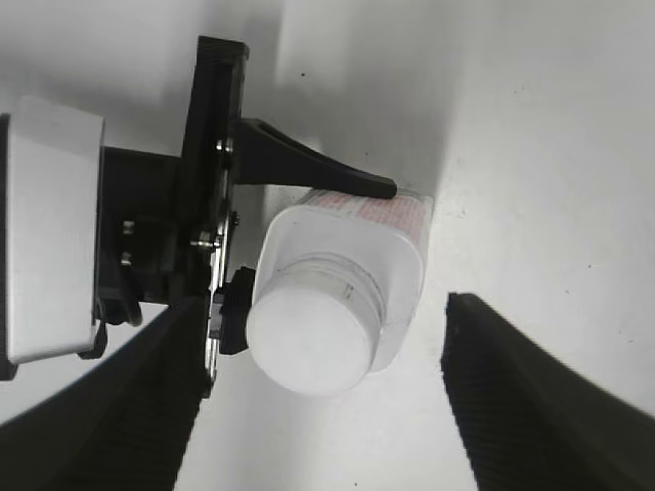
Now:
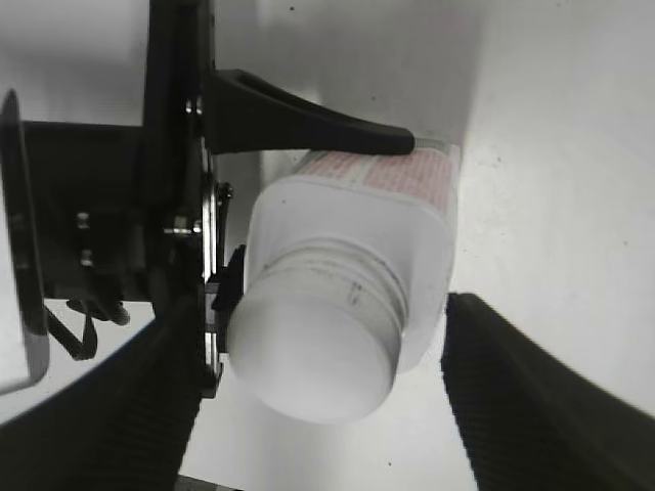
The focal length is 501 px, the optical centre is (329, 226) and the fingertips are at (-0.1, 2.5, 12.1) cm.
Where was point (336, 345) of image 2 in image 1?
[332, 329]
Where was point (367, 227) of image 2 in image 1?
[359, 247]
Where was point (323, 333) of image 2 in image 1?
[324, 319]
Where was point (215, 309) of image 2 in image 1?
[222, 314]
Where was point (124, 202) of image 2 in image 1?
[161, 216]
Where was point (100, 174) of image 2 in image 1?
[144, 192]
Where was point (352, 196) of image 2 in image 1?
[348, 223]
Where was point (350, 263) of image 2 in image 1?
[345, 271]
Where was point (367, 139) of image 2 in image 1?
[360, 183]
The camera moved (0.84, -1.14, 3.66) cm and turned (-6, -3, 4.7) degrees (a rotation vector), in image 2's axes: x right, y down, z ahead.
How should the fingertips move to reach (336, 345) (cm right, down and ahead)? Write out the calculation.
In image 1: (332, 329)
Lens distortion: small
Corrected for the turn = (332, 329) rotated by (6, 3, -4.7) degrees = (364, 274)
Disparity in y = 274 - 345 = -71 px
Pixels from centre = 274 - 226 = 48 px
Depth = (focal length · move down - pixels from centre · move ahead) / disparity = (501 · (-1.14) - 48 · 3.66) / (-71) = (-571.14 - 175.68) / (-71) = -746.82 / (-71) = 10.5 cm
Right of the camera = (x - centre x) · depth / focal length = (336 - 329) · 10.5 / 501 = 0.1 cm
Down from the camera = (y - centre y) · depth / focal length = (345 - 226) · 10.5 / 501 = 2.5 cm
From the fingertips = (right, down, depth) - fingertips = (0.1, 2.5, 10.5) - (-0.1, 2.5, 12.1) = (0.2, 0.0, -1.6) cm
Between the fingers? yes
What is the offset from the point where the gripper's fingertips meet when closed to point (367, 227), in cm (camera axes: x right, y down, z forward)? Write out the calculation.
In image 1: (359, 247)
Lens distortion: small
Corrected for the turn = (359, 247) rotated by (6, 3, -4.7) degrees = (385, 191)
Disparity in y = 191 - 227 = -36 px
Pixels from centre = 191 - 226 = -35 px
Depth = (focal length · move down - pixels from centre · move ahead) / disparity = (501 · (-1.14) - (-35) · 3.66) / (-36) = (-571.14 - (-128.1)) / (-36) = -443.04 / (-36) = 12.3 cm
Right of the camera = (x - centre x) · depth / focal length = (367 - 329) · 12.3 / 501 = 0.9 cm
Down from the camera = (y - centre y) · depth / focal length = (227 - 226) · 12.3 / 501 = 0.0 cm
From the fingertips = (right, down, depth) - fingertips = (0.9, 0.0, 12.3) - (-0.1, 2.5, 12.1) = (1.0, -2.5, 0.2) cm
Between the fingers? no
